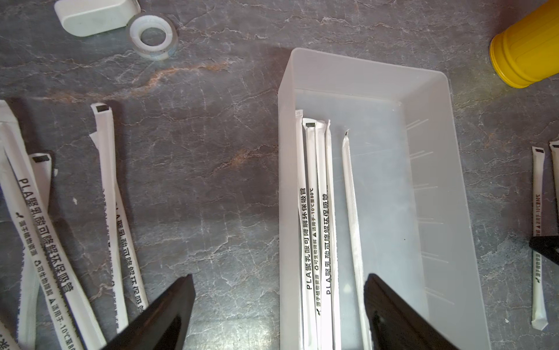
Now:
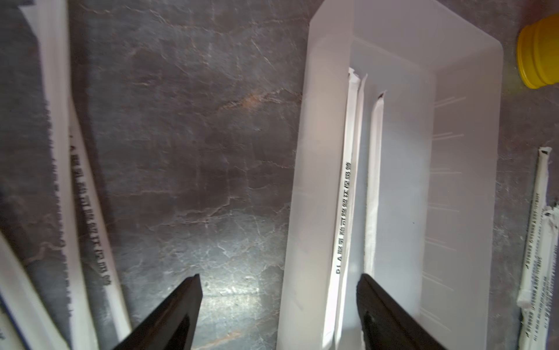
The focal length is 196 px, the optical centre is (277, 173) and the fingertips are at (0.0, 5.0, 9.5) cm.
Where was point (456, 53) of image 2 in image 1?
[408, 85]
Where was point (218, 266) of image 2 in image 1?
[223, 294]
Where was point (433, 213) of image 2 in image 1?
[424, 227]
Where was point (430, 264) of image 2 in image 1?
[430, 279]
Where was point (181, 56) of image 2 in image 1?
[185, 139]
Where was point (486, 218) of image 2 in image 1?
[464, 226]
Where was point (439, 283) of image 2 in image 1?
[441, 298]
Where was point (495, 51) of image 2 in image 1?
[439, 79]
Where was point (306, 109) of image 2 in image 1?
[280, 157]
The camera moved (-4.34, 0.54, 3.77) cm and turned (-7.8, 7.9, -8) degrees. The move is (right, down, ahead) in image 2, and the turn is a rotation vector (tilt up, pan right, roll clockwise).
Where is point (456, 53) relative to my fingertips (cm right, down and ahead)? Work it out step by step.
Match in image 1: (408, 85)
Lens distortion: small
Without the rotation = (408, 85) rotated by (7.8, -7.9, 8) degrees = (391, 77)
Disparity in x = 391 - 456 = -65 px
Pixels from centre = 391 - 277 = 114 px
Depth = (focal length · move right - pixels from centre · move ahead) / disparity = (196 · (-4.34) - 114 · 3.77) / (-65) = (-850.64 - 429.78) / (-65) = -1280.42 / (-65) = 19.7 cm
Right of the camera ≈ 18.1 cm
Down from the camera ≈ -11.3 cm
From the fingertips = (right, down, depth) - fingertips = (18.1, -11.3, 19.7) - (0.0, 5.0, 9.5) = (18.1, -16.3, 10.2) cm
Is that point where the fingertips would close? no
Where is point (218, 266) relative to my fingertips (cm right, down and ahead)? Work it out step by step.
Match in image 1: (223, 294)
Lens distortion: small
Without the rotation = (223, 294) rotated by (7.8, -7.9, 8) degrees = (183, 255)
Disparity in x = 183 - 218 = -35 px
Pixels from centre = 183 - 277 = -94 px
Depth = (focal length · move right - pixels from centre · move ahead) / disparity = (196 · (-4.34) - (-94) · 3.77) / (-35) = (-850.64 - (-354.38)) / (-35) = -496.26 / (-35) = 14.2 cm
Right of the camera ≈ -4.3 cm
Down from the camera ≈ 6.3 cm
From the fingertips = (right, down, depth) - fingertips = (-4.3, 6.3, 14.2) - (0.0, 5.0, 9.5) = (-4.3, 1.3, 4.7) cm
Is that point where the fingertips would close? no
